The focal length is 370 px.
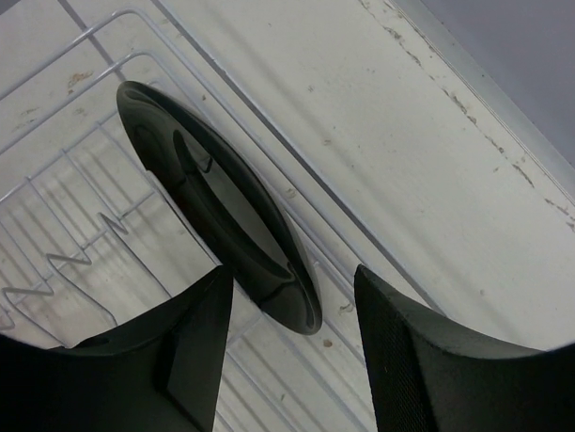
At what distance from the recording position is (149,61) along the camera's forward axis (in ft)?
0.934

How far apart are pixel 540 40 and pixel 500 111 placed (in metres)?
0.054

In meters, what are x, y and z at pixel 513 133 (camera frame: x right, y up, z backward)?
(0.175, 0.064, -0.280)

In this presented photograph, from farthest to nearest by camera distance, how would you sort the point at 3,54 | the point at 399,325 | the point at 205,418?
the point at 3,54, the point at 205,418, the point at 399,325

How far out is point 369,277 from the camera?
12.8 centimetres

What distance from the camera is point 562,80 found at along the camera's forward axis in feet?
0.825

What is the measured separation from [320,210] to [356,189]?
0.102ft

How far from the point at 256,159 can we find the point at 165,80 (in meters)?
0.094

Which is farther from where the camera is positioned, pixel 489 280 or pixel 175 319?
pixel 489 280

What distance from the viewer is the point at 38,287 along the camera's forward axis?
25.9cm

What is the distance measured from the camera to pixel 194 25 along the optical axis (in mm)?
289

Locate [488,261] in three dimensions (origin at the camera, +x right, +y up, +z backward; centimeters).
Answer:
(14.6, -3.3, -26.4)

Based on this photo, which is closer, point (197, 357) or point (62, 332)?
point (197, 357)

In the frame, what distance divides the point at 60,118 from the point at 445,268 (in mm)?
305

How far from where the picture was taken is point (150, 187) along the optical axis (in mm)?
270

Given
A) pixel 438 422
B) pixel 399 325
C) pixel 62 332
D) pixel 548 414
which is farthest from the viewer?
pixel 62 332

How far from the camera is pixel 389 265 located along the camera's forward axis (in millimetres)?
263

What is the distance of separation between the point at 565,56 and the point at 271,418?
0.311 m

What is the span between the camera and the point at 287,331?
25.6 cm

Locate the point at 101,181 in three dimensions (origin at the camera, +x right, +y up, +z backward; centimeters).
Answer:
(-13.5, 2.5, -27.0)

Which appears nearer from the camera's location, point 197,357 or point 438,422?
point 438,422

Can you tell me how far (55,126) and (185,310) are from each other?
0.813ft

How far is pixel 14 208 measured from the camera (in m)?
0.267
